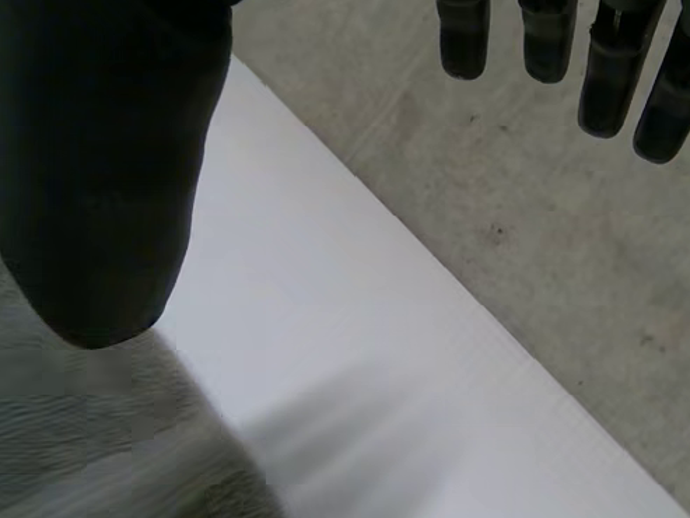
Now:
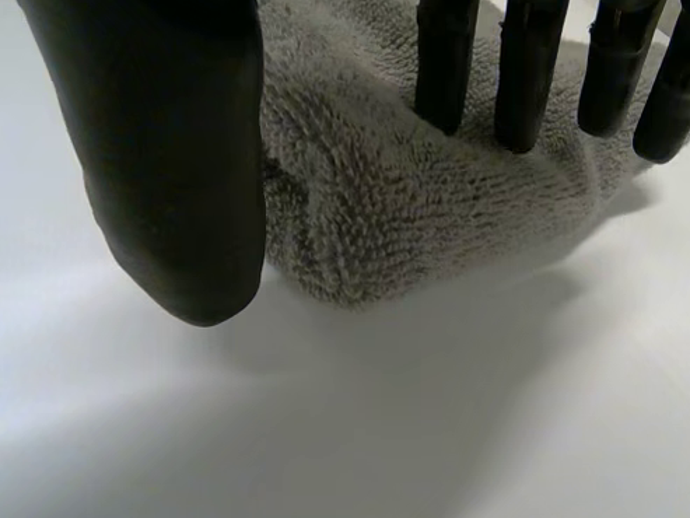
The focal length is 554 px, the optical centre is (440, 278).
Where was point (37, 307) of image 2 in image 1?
out of view
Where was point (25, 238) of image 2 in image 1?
out of view
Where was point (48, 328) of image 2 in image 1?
out of view
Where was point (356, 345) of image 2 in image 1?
out of view
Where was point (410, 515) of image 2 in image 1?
out of view
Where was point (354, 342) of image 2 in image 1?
out of view
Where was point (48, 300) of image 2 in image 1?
out of view
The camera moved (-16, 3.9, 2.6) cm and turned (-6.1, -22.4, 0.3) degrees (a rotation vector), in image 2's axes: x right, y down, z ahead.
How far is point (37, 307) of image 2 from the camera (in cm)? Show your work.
Match in image 1: out of view, so can't triangulate
Depth by eye ≈ 21.4 cm
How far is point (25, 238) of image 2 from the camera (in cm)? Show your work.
Match in image 1: out of view, so can't triangulate
Depth by eye ≈ 23.1 cm
